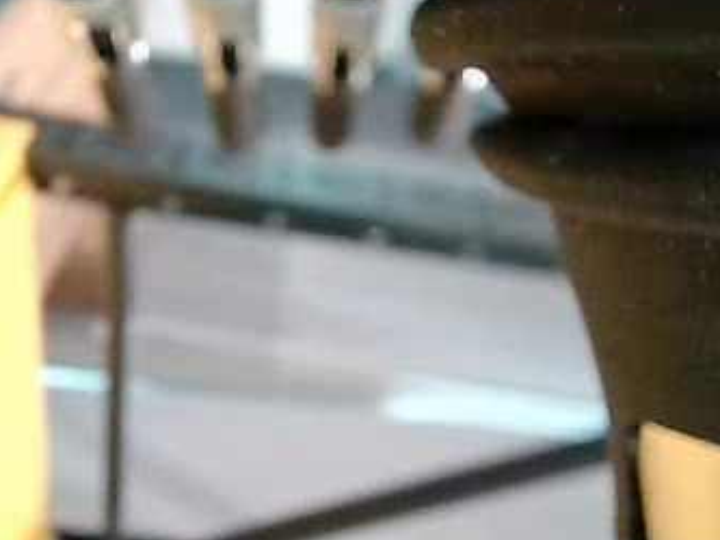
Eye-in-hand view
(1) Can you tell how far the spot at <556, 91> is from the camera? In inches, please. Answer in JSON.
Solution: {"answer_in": 2.9}
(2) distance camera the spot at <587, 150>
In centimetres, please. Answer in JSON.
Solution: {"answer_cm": 7.2}
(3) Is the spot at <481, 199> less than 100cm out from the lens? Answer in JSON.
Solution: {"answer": true}
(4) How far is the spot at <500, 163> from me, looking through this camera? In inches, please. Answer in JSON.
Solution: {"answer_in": 3.3}
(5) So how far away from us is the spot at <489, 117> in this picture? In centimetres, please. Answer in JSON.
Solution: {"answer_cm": 8.5}
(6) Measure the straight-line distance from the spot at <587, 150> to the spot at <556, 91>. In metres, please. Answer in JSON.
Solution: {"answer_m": 0.007}
